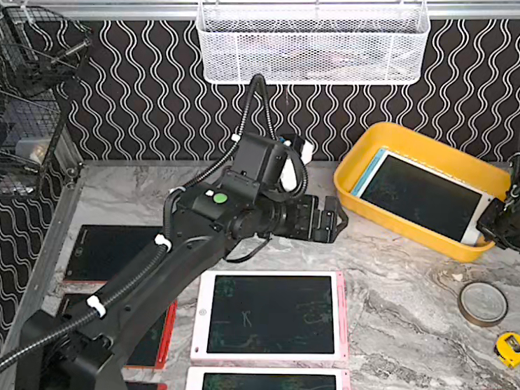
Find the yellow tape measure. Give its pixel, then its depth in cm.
(512, 349), 91.8 cm
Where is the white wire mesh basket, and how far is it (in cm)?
(249, 39), 129.8 cm
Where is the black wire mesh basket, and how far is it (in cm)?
(1, 121), 91.8 cm
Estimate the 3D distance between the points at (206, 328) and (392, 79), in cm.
56.4
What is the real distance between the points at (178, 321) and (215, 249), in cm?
45.1
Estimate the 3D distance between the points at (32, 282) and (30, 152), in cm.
36.7
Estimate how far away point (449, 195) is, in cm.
117.5
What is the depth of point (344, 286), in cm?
101.4
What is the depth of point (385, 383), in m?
0.906
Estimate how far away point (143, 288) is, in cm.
50.3
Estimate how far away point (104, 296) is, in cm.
47.7
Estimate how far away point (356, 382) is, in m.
0.905
